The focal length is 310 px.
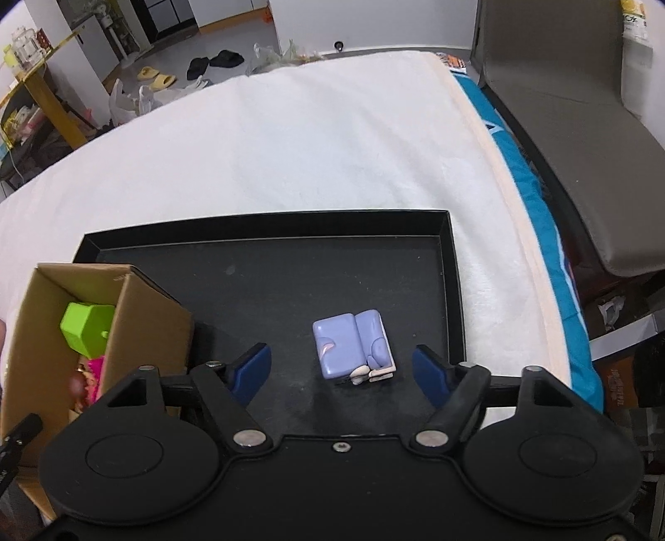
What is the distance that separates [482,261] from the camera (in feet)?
0.772

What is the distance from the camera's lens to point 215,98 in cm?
41.2

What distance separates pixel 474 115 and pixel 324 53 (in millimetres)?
1170

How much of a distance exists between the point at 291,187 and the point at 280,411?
8.36 inches

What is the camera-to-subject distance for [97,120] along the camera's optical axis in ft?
3.838

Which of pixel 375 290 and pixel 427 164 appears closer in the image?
pixel 375 290

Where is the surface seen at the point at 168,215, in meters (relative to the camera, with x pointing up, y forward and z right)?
(0.069, 0.314, -0.200)

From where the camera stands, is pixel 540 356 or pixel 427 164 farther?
pixel 427 164

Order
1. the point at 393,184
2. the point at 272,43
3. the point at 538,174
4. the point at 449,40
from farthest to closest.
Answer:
the point at 272,43, the point at 449,40, the point at 538,174, the point at 393,184

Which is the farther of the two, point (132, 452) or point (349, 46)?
point (349, 46)

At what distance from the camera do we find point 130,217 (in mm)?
326

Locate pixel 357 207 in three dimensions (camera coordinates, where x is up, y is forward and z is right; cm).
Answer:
(6.3, 28.2, 1.5)

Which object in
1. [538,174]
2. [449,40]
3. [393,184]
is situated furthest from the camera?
[449,40]

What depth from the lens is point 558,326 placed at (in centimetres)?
20.0

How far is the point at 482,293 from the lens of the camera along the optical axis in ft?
0.734

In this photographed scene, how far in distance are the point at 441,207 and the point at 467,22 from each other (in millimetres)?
1397

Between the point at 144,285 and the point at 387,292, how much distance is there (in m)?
0.179

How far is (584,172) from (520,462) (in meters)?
0.428

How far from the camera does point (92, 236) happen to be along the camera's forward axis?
286 mm

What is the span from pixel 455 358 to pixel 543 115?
427 millimetres

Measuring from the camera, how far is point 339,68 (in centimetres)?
39.8

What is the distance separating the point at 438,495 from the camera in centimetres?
4.1

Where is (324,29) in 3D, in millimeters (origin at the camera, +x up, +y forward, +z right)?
(1070, 1034, -76)
